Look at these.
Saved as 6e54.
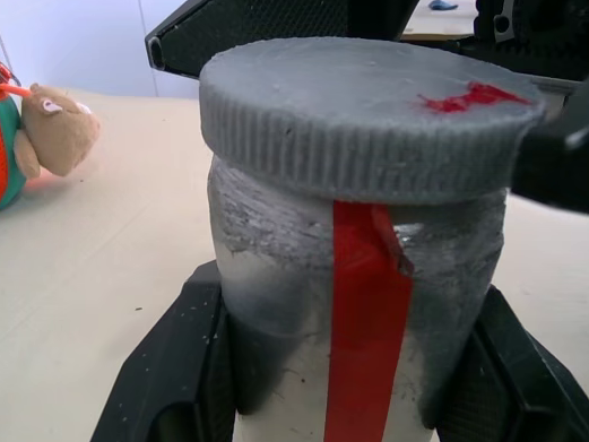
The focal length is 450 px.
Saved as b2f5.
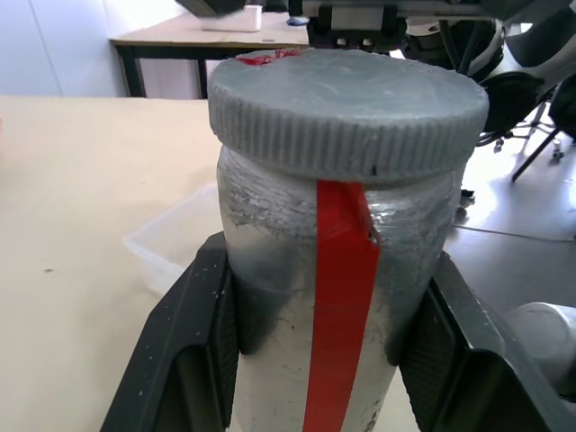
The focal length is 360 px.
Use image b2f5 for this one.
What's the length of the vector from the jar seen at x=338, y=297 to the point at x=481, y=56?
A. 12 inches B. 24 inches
A. 12 inches
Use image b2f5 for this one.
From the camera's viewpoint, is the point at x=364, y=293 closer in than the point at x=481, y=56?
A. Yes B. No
A. Yes
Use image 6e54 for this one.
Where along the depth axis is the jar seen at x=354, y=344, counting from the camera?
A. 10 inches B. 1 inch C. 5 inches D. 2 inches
D. 2 inches
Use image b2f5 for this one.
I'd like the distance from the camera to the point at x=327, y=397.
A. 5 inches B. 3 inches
B. 3 inches
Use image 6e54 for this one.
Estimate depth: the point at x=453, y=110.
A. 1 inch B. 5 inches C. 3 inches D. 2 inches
D. 2 inches
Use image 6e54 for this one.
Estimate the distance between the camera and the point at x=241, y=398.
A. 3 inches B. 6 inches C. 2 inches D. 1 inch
A. 3 inches
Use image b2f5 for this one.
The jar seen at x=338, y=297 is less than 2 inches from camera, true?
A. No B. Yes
A. No
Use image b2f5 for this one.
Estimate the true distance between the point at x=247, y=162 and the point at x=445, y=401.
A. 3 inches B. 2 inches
B. 2 inches
